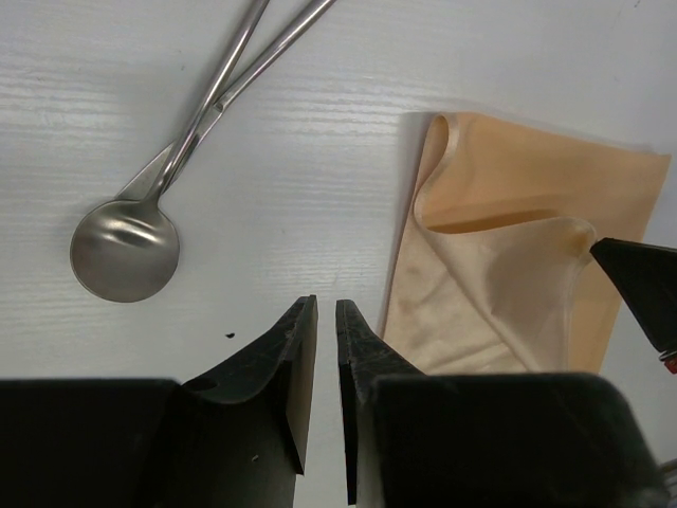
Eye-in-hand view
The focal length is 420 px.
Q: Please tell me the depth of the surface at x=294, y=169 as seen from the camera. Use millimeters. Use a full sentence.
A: The distance between the lens and the surface at x=294, y=169 is 241 mm.
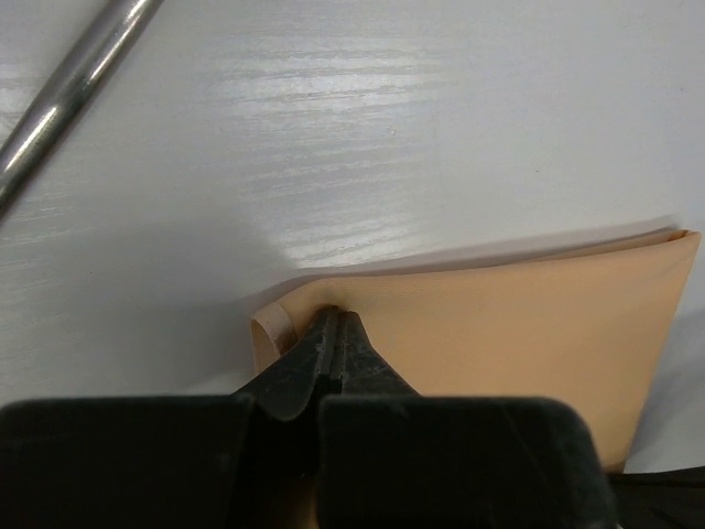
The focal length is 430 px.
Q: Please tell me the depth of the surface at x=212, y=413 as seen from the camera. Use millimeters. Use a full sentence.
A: The distance between the lens and the surface at x=212, y=413 is 33 mm.
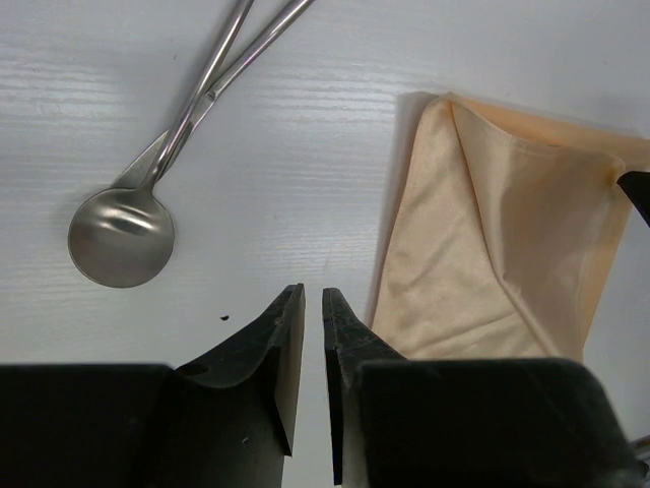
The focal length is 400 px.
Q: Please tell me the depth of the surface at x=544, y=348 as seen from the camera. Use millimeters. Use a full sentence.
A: The distance between the lens and the surface at x=544, y=348 is 396 mm.
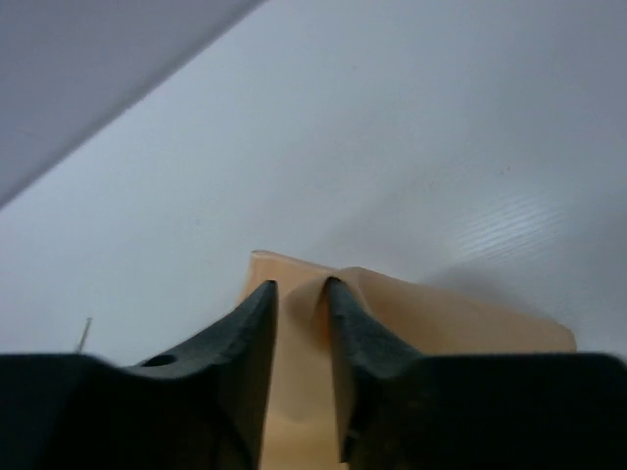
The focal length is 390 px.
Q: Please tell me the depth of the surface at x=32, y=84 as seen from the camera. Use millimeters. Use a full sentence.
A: The distance between the lens and the surface at x=32, y=84 is 430 mm.
